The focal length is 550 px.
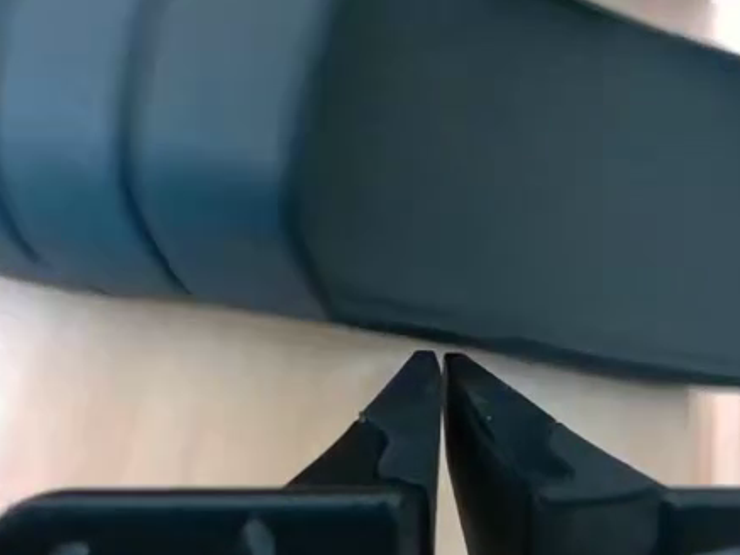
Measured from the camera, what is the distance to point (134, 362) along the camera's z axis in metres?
0.257

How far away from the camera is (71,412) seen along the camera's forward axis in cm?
25.0

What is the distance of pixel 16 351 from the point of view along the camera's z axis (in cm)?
25.2

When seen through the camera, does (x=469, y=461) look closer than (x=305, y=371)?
Yes

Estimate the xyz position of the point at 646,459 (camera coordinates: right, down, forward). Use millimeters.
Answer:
(144, 95, 278)

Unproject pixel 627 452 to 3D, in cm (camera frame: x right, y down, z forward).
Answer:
(13.4, 9.1, 27.8)

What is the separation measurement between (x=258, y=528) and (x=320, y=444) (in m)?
0.234

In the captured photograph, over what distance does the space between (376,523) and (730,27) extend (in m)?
0.427

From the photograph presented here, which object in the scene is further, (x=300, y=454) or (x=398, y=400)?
(x=300, y=454)

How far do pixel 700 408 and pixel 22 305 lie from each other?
34.5 cm

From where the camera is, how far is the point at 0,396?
0.248m

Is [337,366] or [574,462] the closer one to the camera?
[574,462]

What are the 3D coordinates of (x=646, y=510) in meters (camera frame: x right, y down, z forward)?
(0.019, 0.016, 0.036)

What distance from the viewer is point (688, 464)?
0.280 metres

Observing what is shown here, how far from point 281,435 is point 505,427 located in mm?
203

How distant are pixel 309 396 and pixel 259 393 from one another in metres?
0.023

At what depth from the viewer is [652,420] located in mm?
283

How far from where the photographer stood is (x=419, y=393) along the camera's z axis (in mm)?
84

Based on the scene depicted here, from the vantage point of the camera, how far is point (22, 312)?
25.6 cm

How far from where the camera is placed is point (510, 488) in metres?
0.063

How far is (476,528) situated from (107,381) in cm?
22.1
